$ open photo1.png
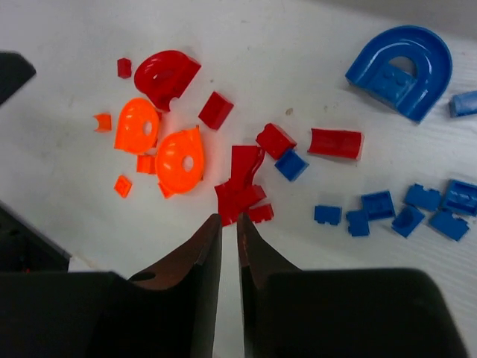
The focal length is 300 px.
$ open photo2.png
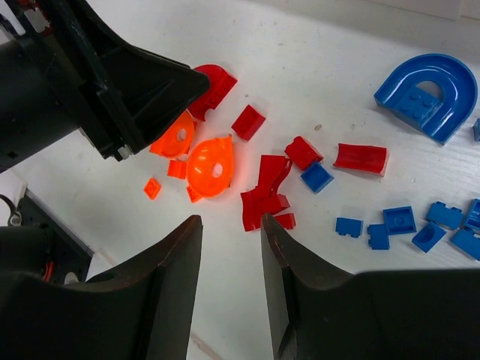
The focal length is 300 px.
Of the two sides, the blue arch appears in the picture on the right.
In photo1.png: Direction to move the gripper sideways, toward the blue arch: right.
